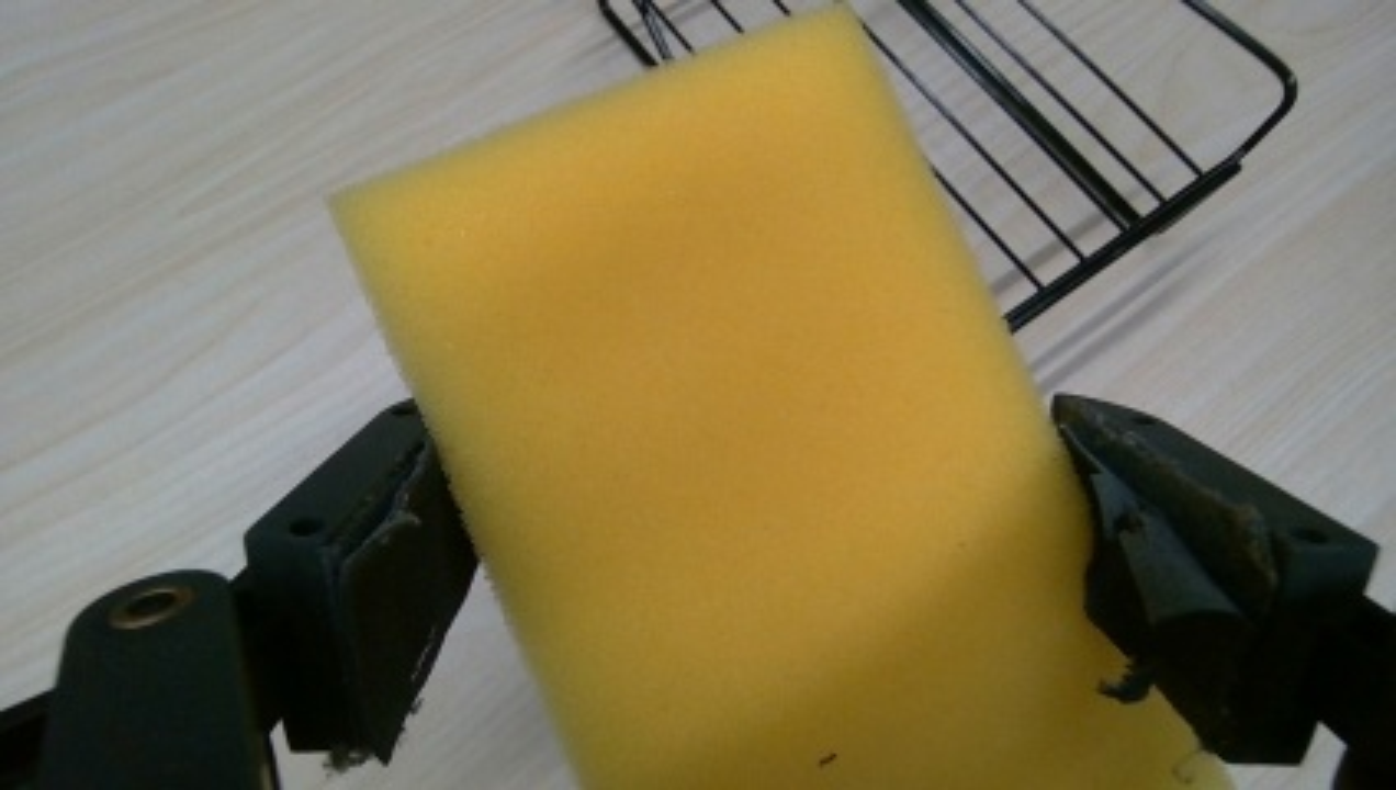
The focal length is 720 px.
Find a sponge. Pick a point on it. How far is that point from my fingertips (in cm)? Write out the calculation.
Where the fingertips would meet: pixel (759, 442), depth ≈ 11.4 cm
Sponge: pixel (742, 429), depth ≈ 7.8 cm
Forward = object depth - fingertip depth = 7.8 - 11.4 = -3.6 cm
Right of the fingertips ≈ -0.5 cm
Down from the fingertips ≈ -0.4 cm
Straight-line distance = sqrt(forward^2 + right^2 + down^2) = sqrt((-3.6)^2 + (-0.5)^2 + (-0.4)^2) = 3.7 cm
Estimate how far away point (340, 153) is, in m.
0.26
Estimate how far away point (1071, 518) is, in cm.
8.4
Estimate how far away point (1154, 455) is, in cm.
7.7
